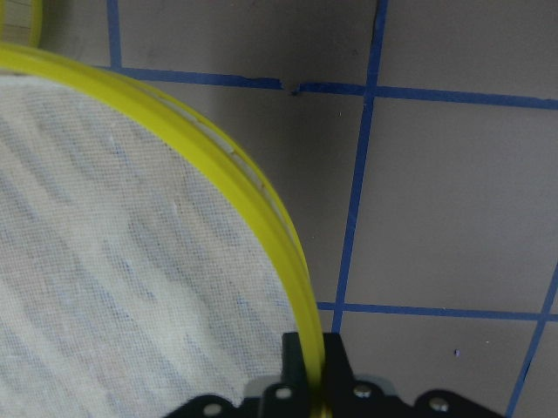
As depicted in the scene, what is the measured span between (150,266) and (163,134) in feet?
0.225

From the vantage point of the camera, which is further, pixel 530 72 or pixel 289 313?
pixel 530 72

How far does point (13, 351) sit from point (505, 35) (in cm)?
42.9

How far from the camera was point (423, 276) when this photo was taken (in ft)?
1.471

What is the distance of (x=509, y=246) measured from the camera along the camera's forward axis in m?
0.436

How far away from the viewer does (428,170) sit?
1.335ft

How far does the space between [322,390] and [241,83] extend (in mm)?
306

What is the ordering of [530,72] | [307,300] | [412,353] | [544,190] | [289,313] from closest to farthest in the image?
[307,300]
[289,313]
[530,72]
[544,190]
[412,353]

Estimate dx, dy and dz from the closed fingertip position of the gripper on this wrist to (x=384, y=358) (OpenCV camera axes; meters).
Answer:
(0.111, 0.124, 0.326)

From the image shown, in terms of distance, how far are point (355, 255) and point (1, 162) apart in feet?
1.152

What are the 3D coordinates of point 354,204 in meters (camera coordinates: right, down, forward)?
(0.073, -0.002, 0.419)

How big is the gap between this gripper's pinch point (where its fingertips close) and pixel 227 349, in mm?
34

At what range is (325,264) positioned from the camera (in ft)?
1.454

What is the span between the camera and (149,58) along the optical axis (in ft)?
1.213

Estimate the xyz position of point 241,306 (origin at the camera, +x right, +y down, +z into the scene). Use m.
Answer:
(-0.017, 0.040, 0.158)

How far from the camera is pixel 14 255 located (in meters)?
0.157

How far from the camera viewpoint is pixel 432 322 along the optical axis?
1.538 ft

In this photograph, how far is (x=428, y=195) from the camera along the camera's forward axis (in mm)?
416

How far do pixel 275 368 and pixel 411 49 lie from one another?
0.317m

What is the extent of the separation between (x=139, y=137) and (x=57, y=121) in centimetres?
2.9

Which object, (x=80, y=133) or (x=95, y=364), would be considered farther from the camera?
(x=95, y=364)

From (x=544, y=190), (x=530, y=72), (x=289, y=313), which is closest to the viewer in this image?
(x=289, y=313)

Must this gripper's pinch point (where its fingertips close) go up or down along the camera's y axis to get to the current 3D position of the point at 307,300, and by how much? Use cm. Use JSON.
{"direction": "up", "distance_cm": 3.1}

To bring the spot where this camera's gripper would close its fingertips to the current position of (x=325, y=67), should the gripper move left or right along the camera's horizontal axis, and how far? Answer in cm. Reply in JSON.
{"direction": "right", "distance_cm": 2.8}

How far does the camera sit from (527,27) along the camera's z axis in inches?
14.23

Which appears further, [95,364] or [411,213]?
[411,213]

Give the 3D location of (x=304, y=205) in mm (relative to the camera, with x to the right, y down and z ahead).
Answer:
(21, -1, 419)
